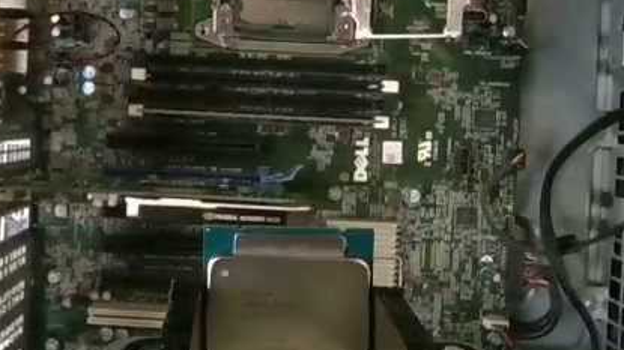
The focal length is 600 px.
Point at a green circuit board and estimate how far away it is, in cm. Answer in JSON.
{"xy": [382, 128], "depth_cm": 35.3}
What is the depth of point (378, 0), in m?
0.35
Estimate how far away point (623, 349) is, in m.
0.35
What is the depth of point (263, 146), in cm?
35.4
